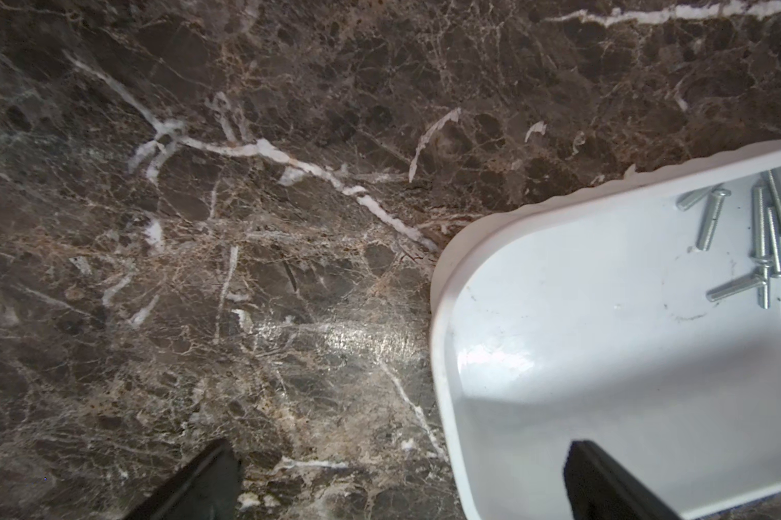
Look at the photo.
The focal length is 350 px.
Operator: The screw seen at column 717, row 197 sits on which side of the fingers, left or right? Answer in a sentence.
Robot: Measured against the claw, the screw seen at column 717, row 197 lies right.
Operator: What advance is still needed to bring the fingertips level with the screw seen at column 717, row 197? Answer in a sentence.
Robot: The forward offset of the screw seen at column 717, row 197 from the gripper's fingertips along the gripper's pointing direction is 13.0 centimeters.
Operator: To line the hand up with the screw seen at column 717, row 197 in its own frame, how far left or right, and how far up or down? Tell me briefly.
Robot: Move 18.0 centimeters right and 3.0 centimeters up.
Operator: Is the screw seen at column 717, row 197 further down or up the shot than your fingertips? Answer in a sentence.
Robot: The screw seen at column 717, row 197 is further up in the shot.
